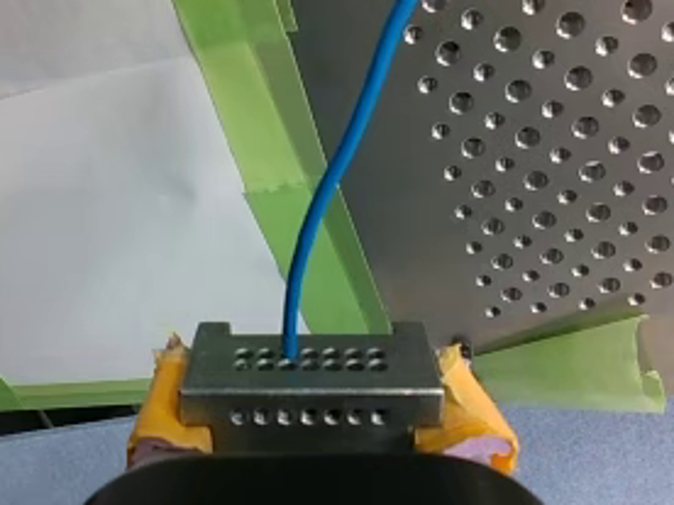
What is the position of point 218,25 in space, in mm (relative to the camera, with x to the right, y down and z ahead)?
(-44, -85, 275)

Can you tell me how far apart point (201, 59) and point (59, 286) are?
186 mm

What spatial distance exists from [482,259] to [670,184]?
0.080 m

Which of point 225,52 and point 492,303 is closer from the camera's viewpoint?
point 225,52

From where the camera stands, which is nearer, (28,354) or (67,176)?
(67,176)

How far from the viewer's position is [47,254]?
1.293 feet

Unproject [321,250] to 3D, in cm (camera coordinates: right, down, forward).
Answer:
(-0.7, -0.1, 34.2)

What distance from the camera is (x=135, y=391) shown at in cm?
46.5

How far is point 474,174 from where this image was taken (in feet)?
0.977

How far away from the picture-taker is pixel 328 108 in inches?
11.44

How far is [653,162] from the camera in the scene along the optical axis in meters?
0.283

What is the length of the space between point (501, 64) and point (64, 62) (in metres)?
0.176

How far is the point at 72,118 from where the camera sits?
0.324 m

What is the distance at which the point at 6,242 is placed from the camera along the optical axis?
0.398 meters

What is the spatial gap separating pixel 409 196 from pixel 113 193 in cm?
14.2

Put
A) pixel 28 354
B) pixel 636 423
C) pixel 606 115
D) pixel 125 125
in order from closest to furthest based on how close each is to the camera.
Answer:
1. pixel 606 115
2. pixel 125 125
3. pixel 636 423
4. pixel 28 354

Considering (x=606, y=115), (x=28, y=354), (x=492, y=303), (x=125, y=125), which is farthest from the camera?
(x=28, y=354)

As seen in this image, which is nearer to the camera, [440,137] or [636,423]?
[440,137]

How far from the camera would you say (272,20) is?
0.270 meters

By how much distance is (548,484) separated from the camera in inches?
18.30

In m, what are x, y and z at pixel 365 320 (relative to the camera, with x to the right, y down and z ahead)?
(0.014, 0.035, 0.371)

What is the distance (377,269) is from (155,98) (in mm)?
125

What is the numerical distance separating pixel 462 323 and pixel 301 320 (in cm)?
8.1
